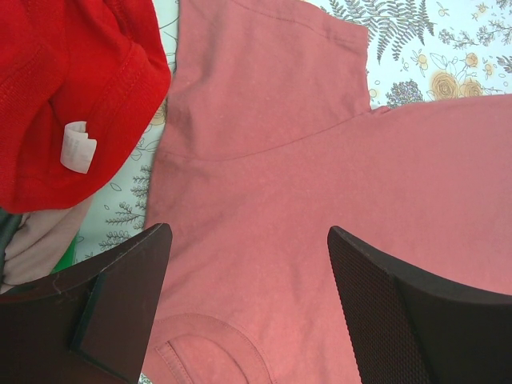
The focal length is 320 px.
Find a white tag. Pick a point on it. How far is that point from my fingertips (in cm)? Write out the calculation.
Where the fingertips would meet: at (246, 232), depth ≈ 14.9 cm
White tag: at (77, 147), depth ≈ 16.4 cm
Ahead = object depth - fingertip depth = 16.4 - 14.9 = 1.5 cm
Right of the fingertips ≈ -9.0 cm
Down from the fingertips ≈ -4.3 cm
Total distance = √(ahead² + right² + down²) = √(1.5² + (-9.0)² + (-4.3)²) = 10.1 cm
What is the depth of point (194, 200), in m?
0.269
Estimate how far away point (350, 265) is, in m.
0.116
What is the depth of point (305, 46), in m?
0.307
